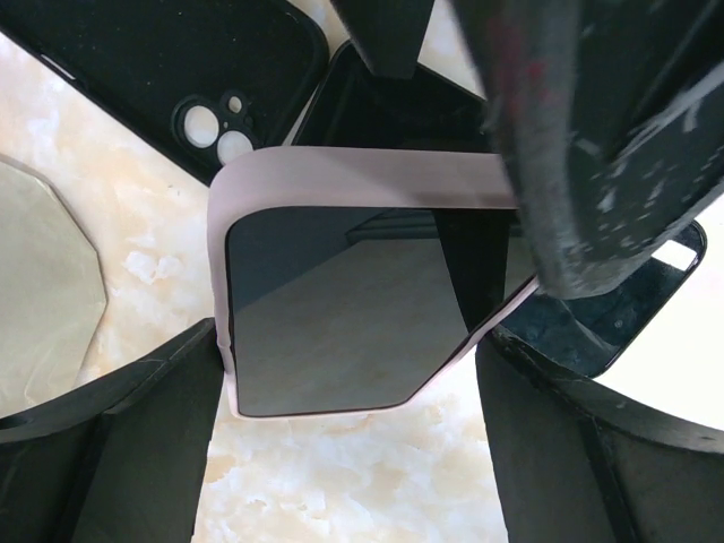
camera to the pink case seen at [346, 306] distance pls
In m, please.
About 0.108 m
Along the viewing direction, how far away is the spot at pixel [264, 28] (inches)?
About 7.1 in
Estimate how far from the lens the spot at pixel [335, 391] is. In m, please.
About 0.157 m
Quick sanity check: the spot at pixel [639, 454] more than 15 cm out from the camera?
Nope
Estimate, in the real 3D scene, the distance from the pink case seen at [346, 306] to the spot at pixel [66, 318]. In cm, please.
About 16.6 cm
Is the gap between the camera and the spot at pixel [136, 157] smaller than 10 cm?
Nope
